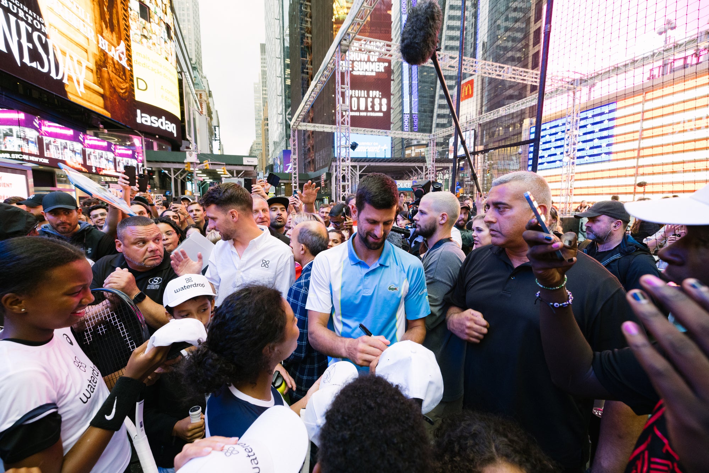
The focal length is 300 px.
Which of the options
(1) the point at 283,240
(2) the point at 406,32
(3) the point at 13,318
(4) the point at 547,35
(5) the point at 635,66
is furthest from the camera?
(5) the point at 635,66

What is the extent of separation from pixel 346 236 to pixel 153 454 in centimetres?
388

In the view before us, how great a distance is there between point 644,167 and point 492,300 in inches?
953

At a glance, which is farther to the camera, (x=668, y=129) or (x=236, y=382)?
(x=668, y=129)

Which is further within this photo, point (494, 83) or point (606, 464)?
point (494, 83)

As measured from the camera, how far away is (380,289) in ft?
6.84

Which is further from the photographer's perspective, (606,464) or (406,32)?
(406,32)

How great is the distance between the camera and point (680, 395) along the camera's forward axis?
62 centimetres

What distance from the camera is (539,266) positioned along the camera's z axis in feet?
4.03

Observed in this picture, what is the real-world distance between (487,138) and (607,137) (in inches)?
279

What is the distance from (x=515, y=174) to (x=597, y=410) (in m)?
2.10

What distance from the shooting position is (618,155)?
19578mm

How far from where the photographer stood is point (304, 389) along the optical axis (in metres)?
2.38

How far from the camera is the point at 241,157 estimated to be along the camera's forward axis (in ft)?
107

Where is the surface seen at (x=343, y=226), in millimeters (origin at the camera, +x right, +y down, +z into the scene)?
(-214, -200, 5805)

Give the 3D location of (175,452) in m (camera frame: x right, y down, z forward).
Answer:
(-1.14, 1.37, 1.93)

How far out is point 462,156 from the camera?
521 centimetres

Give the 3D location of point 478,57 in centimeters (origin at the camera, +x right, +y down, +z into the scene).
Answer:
(727, -1049, 1780)

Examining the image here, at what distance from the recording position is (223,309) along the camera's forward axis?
4.82 feet

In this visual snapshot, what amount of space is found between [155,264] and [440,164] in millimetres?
32995

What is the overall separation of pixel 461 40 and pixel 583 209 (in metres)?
11.0

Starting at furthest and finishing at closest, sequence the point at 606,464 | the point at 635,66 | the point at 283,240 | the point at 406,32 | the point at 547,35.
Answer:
the point at 635,66 > the point at 283,240 > the point at 406,32 > the point at 547,35 > the point at 606,464

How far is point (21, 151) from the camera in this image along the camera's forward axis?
13328 millimetres
